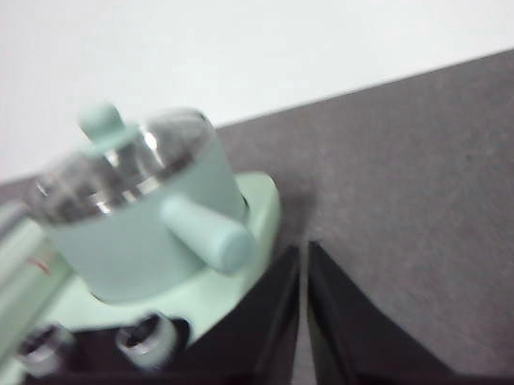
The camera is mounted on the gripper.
| the steamer near (142, 223) lateral displacement from the fingertips | Left by 11.4 cm |
| the steamer near (142, 223) forward separation from fingertips along the gripper's pointing direction | 16.5 cm |
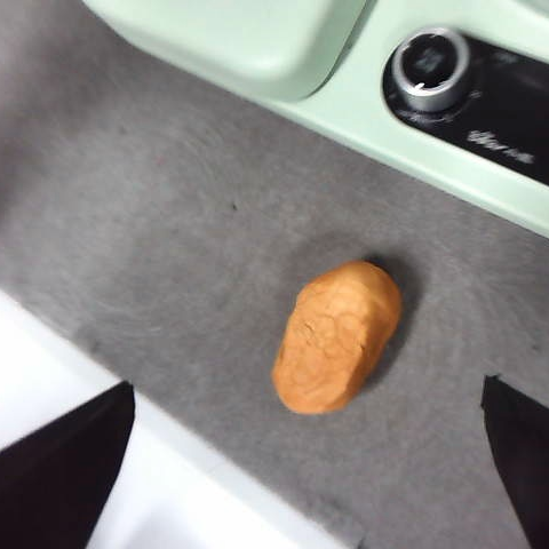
| the orange-brown potato lateral displacement from the fingertips | Right by 1.6 cm |
| the orange-brown potato forward separation from fingertips along the gripper's pointing direction | 13.2 cm |
